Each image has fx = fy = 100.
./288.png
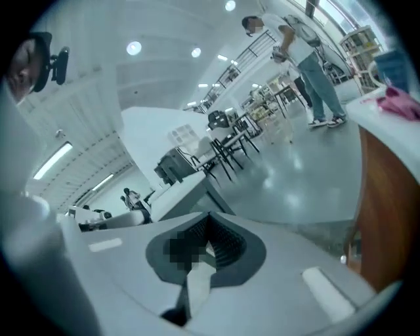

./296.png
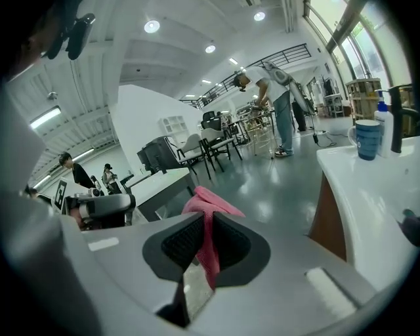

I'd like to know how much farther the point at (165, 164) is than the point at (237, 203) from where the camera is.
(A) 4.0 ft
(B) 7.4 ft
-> (A)
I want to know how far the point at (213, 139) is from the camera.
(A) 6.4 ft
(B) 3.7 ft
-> (A)
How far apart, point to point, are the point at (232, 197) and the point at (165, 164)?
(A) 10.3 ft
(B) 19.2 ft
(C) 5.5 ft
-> (C)
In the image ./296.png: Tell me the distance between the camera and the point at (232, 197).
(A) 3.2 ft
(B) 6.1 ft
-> (A)
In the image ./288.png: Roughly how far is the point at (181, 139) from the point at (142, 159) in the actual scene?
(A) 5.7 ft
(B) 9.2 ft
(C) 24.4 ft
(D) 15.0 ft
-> (A)
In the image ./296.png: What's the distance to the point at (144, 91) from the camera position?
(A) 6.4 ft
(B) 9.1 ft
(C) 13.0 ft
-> (B)
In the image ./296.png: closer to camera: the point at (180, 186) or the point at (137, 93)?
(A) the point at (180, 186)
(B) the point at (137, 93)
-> (A)
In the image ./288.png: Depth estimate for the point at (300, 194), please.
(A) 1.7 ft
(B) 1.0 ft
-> (A)
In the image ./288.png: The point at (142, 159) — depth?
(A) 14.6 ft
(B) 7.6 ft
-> (B)
